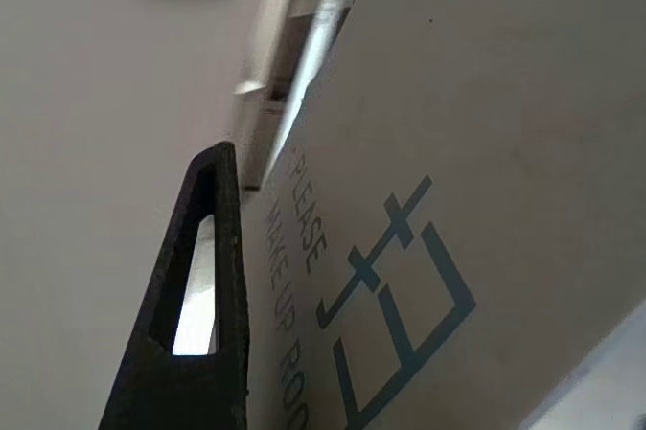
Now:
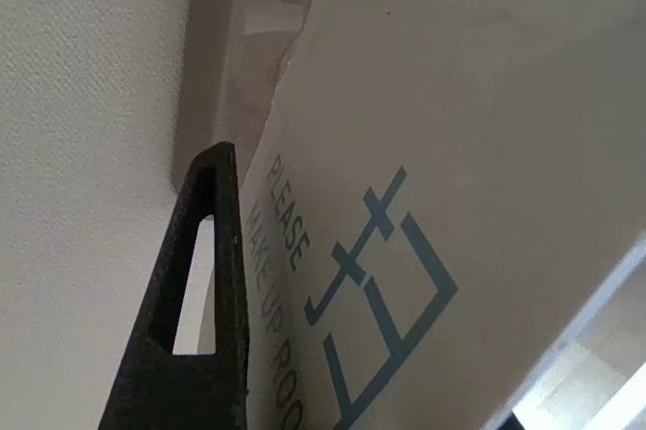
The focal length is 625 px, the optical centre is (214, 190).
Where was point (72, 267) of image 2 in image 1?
[112, 15]
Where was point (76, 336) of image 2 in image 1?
[106, 68]
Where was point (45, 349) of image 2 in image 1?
[89, 73]
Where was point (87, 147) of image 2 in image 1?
out of view
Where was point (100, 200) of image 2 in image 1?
out of view
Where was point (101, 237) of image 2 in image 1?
out of view
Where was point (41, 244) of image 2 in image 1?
out of view
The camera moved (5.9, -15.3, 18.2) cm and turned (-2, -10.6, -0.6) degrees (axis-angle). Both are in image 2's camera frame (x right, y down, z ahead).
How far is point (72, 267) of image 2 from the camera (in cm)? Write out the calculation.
Same point in image 1: (112, 15)
Lens distortion: small
Corrected for the turn = (112, 15) rotated by (2, 10.6, 0.6) degrees = (230, -7)
Disparity in y = -7 - 267 = -274 px
Pixels from centre = -7 - 190 = -197 px
Depth = (focal length × move down - pixels from centre × move ahead) / disparity = (625 × (-15.3) - (-197) × 18.2) / (-274) = (-9562.5 - (-3585.4)) / (-274) = -5977.1 / (-274) = 21.8 cm
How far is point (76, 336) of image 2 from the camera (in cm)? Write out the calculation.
Same point in image 1: (106, 68)
Lens distortion: small
Corrected for the turn = (106, 68) rotated by (2, 10.6, 0.6) degrees = (224, 47)
Disparity in y = 47 - 336 = -289 px
Pixels from centre = 47 - 190 = -143 px
Depth = (focal length × move down - pixels from centre × move ahead) / disparity = (625 × (-15.3) - (-143) × 18.2) / (-289) = (-9562.5 - (-2602.6)) / (-289) = -6959.9 / (-289) = 24.1 cm
